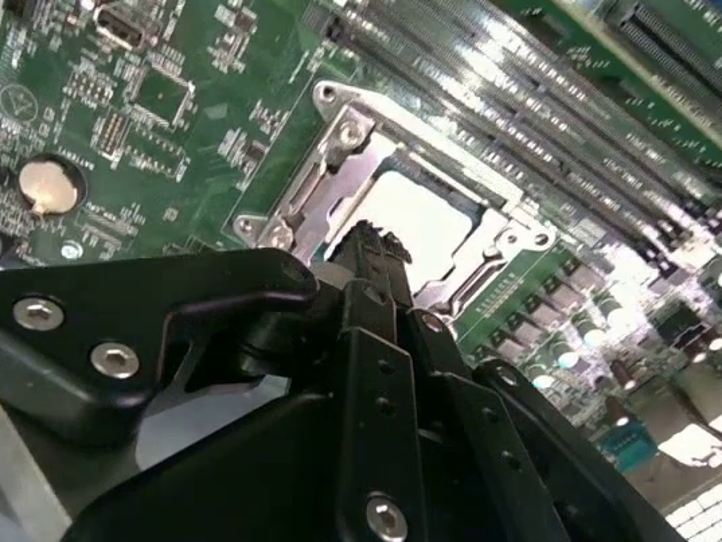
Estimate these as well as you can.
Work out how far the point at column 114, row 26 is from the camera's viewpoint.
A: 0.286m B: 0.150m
B
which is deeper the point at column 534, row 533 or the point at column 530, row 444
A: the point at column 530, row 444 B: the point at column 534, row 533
A
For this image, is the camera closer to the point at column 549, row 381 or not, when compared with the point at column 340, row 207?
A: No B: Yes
A
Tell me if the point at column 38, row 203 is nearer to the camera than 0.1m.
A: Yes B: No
B
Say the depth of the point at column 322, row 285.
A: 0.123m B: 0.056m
A
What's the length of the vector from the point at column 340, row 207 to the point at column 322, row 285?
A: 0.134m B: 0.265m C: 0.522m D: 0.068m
D
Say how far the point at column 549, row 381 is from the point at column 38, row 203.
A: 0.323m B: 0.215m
B
